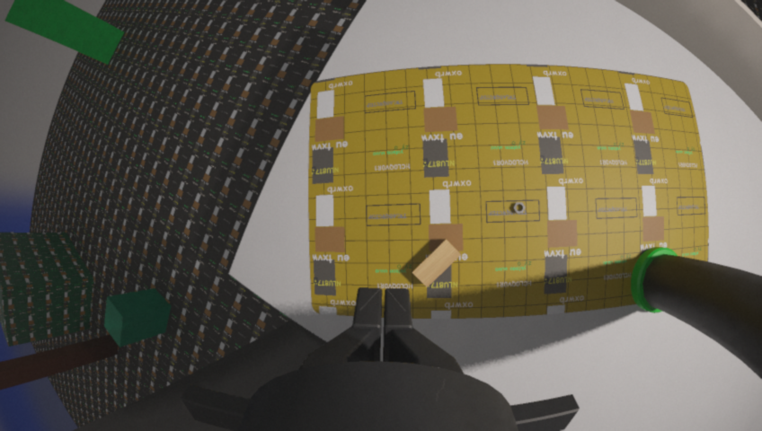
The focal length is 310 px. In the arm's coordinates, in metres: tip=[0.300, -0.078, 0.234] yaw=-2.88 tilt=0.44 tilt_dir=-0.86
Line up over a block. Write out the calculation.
Block: at (437, 263)
Going straight down, the gripper lands at: (428, 250)
Offset right in the image: about 0.011 m
Offset up in the image: about -0.012 m
Image right, in the arm's axes = (cos(yaw), sin(yaw)) = (cos(-2.88), sin(-2.88)) = (-0.966, -0.259)
Image up, in the arm's axes = (-sin(yaw), cos(yaw)) = (0.259, -0.966)
Move = offset right * image right + offset up * image up = 0.011 * (-0.966, -0.259) + (-0.012) * (0.259, -0.966) = (-0.014, 0.009) m
New position = tip + move = (0.300, -0.078) + (-0.014, 0.009) = (0.286, -0.069) m
Distance to move = sqrt((-0.014)^2 + 0.009^2) = 0.017 m
Already lined up (within 0.02 m)? 0.017 < 0.02, so yes
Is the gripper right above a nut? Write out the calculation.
Nut: at (521, 205)
Going straight down, the gripper lands at: (428, 250)
Offset right in the image: about 0.113 m
Offset up in the image: about 0.058 m
Image right, in the arm's axes = (cos(yaw), sin(yaw)) = (cos(-2.88), sin(-2.88)) = (-0.966, -0.259)
Image up, in the arm's axes = (-sin(yaw), cos(yaw)) = (0.259, -0.966)
Move = offset right * image right + offset up * image up = 0.113 * (-0.966, -0.259) + 0.058 * (0.259, -0.966) = (-0.094, -0.085) m
New position = tip + move = (0.300, -0.078) + (-0.094, -0.085) = (0.206, -0.163) m
Distance to move = sqrt((-0.094)^2 + (-0.085)^2) = 0.127 m
Lined up (within 0.02 m)? 0.127 >= 0.02, so no
